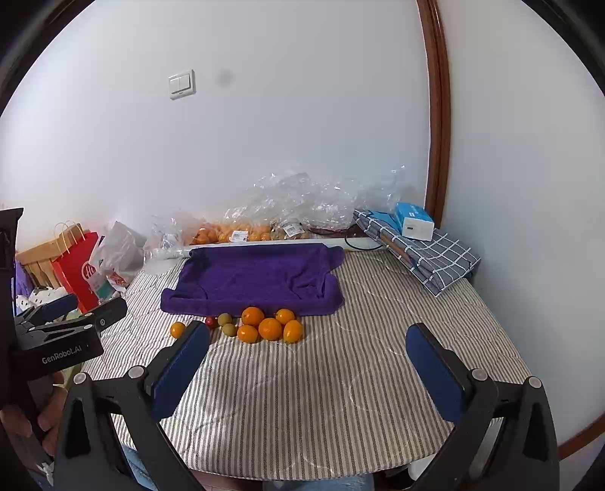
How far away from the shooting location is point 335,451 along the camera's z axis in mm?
215

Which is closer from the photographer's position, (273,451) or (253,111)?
(273,451)

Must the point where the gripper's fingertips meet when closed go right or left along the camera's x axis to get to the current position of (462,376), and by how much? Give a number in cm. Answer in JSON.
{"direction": "right", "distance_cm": 5.6}

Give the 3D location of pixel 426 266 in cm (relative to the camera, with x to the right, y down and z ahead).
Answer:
(25.2, 2.0, 44.4)

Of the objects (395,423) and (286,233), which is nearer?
(395,423)

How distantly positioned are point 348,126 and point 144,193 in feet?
2.351

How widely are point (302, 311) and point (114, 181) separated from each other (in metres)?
0.824

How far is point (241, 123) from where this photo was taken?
582 mm

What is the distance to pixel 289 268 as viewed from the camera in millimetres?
541

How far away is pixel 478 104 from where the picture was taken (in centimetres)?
38.8

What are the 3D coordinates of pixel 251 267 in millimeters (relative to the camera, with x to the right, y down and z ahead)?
(-135, 25, 557)

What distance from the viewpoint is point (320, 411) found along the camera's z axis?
0.879 ft

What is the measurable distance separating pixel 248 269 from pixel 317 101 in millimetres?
508

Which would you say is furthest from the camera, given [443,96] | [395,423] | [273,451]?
[443,96]

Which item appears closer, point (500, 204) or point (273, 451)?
point (273, 451)

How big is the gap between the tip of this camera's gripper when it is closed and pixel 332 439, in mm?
225

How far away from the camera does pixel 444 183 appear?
65.0cm

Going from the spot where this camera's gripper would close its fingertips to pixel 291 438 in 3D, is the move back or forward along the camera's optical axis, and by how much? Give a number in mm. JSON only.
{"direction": "forward", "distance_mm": 105}

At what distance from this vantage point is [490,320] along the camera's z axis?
0.360 meters

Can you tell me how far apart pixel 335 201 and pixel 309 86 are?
35.9 centimetres

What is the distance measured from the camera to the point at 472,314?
383 mm

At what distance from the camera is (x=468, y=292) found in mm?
439

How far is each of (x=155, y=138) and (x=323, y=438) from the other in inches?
34.05

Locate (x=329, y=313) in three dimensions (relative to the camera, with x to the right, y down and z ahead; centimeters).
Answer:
(4.2, 10.5, 42.1)

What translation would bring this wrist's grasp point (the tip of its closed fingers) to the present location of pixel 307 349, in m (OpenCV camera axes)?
(0.000, 0.116, 0.232)

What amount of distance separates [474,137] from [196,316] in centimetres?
81.5

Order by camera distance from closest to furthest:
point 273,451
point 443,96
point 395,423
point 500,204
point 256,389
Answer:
point 273,451, point 395,423, point 256,389, point 500,204, point 443,96
